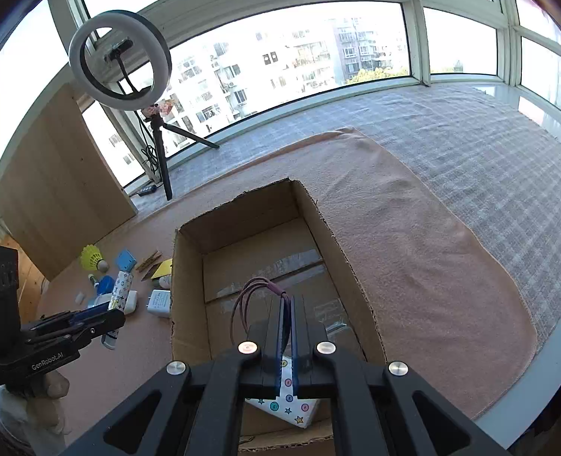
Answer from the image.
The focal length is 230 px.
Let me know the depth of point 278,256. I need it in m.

~0.279 meters

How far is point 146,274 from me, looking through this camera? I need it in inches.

~13.2 inches

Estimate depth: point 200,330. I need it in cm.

~22.8 centimeters

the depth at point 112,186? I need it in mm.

~442 millimeters

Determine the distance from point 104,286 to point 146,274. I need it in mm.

~124 millimeters

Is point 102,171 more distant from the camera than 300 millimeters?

yes

